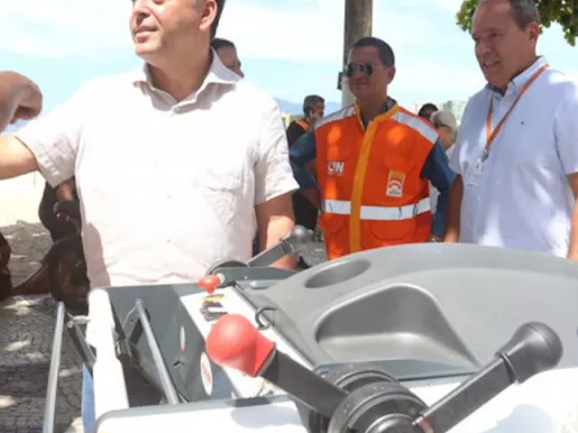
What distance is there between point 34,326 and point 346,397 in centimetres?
579

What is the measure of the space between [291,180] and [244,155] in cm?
24

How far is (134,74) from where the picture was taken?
8.50 ft

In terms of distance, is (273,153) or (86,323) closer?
(86,323)

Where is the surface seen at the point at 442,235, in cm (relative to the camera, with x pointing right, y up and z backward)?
(79, -10, -408)

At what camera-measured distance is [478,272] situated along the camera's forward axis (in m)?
1.48

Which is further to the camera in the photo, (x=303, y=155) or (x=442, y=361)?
(x=303, y=155)

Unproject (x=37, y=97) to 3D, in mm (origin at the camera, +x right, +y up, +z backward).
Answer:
(-609, 287, -1939)

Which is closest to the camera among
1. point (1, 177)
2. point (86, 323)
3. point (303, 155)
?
point (86, 323)

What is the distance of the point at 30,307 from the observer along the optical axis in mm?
6929

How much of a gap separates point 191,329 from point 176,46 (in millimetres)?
1152

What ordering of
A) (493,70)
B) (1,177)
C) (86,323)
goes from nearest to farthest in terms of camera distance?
1. (86,323)
2. (1,177)
3. (493,70)

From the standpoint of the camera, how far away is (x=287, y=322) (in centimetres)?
149

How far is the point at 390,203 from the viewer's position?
403 centimetres

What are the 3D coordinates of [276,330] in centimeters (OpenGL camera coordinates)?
(-2, -21, -144)

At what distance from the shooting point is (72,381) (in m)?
4.99

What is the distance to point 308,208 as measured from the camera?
6.65m

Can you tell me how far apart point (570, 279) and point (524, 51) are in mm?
2075

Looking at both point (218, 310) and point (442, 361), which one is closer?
point (442, 361)

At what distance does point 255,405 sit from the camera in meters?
1.11

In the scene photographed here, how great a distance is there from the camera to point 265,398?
1.13 m

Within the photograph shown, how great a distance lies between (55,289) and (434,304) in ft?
19.1

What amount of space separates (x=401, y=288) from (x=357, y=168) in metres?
2.63
